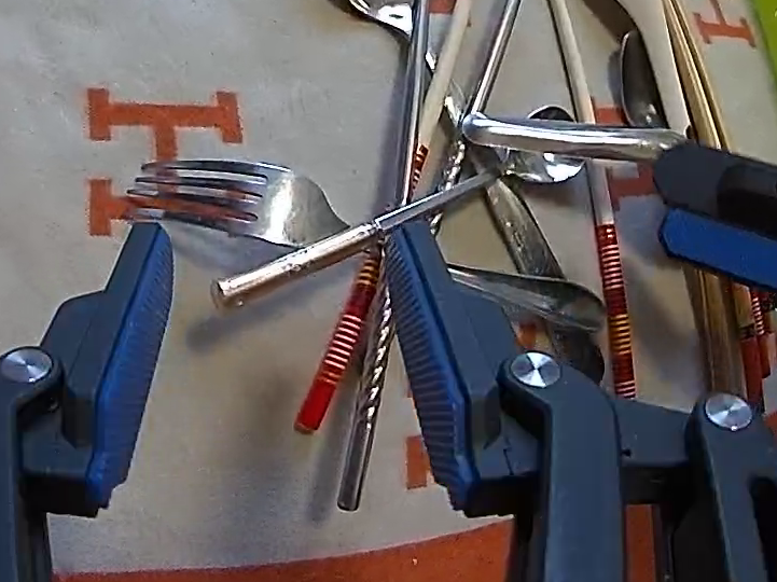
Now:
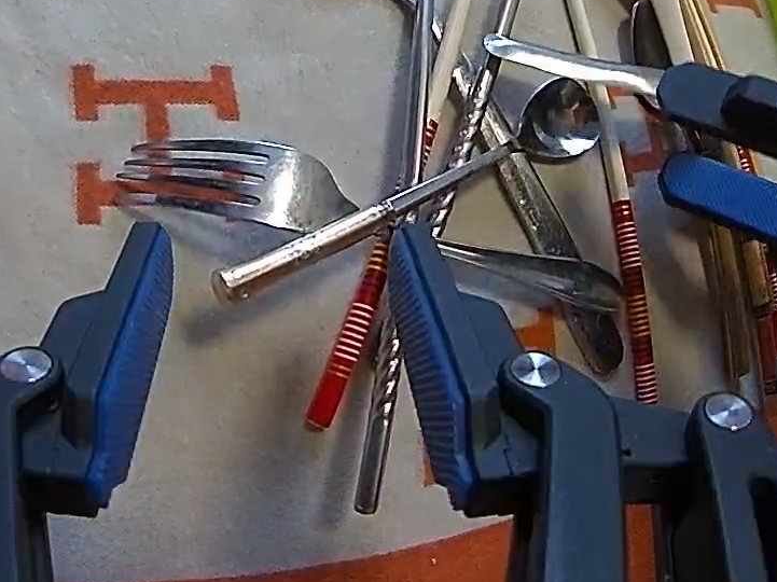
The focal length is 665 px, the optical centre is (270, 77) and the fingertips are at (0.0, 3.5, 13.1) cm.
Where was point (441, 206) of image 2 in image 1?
[430, 226]
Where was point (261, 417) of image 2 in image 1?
[255, 419]
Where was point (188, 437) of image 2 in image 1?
[186, 437]
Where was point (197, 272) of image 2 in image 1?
[199, 281]
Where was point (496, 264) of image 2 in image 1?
[481, 282]
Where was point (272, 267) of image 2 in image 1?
[267, 278]
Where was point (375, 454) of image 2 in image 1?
[358, 457]
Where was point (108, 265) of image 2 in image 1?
[109, 267]
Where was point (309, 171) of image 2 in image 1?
[305, 192]
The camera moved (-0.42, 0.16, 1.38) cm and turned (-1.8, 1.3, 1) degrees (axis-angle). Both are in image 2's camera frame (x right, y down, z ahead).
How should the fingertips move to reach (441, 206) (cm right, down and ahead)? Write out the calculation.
Match in image 1: (430, 226)
Lens distortion: small
Corrected for the turn = (430, 226) rotated by (1.8, -1.3, -1) degrees = (416, 201)
Disparity in x = 416 - 441 = -25 px
Pixels from centre = 416 - 270 = 146 px
Depth = (focal length · move right - pixels from centre · move ahead) / disparity = (665 · (-0.42) - 146 · 1.38) / (-25) = (-279.3 - 201.48) / (-25) = -480.78 / (-25) = 19.2 cm
Right of the camera ≈ 5.1 cm
Down from the camera ≈ 3.9 cm
From the fingertips = (right, down, depth) - fingertips = (5.1, 3.9, 19.2) - (0.0, 3.5, 13.1) = (5.1, 0.4, 6.1) cm
Between the fingers? no
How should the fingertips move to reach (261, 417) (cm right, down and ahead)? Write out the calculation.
Match in image 1: (255, 419)
Lens distortion: too large to triangulate
Depth by eye ≈ 15.7 cm
Right of the camera ≈ -0.2 cm
Down from the camera ≈ 8.9 cm
From the fingertips = (right, down, depth) - fingertips = (-0.2, 8.9, 15.7) - (0.0, 3.5, 13.1) = (-0.2, 5.4, 2.6) cm
Between the fingers? no
